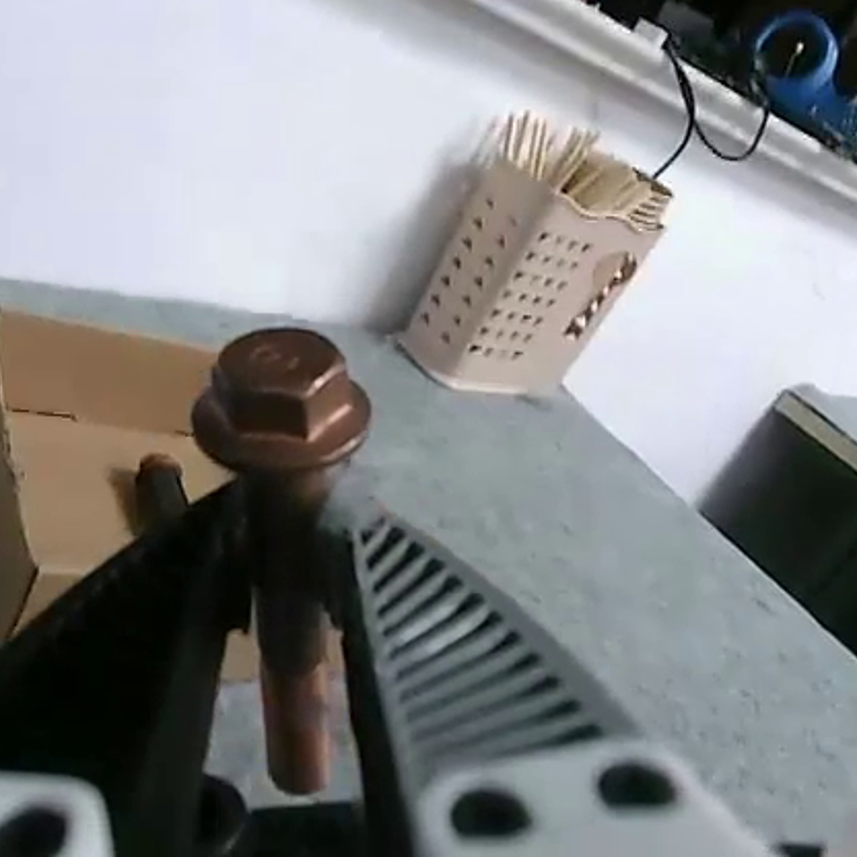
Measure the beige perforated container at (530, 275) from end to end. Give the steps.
Actual size: about 15.8 cm
Edge pixels: (478, 391), (572, 200)
Apparent size = sqrt((572 - 478)^2 + (391 - 200)^2) = 213 px
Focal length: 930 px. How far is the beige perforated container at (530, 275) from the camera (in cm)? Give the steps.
Distance from the camera = focal length * actual size / apparent size = 930 * 15.8 / 213 = 69.0 cm
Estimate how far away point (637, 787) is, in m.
0.076
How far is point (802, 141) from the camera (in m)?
0.848
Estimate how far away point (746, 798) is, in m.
0.423
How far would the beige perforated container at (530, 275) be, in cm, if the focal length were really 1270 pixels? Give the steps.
Distance from the camera = focal length * actual size / apparent size = 1270 * 15.8 / 213 = 94.2 cm
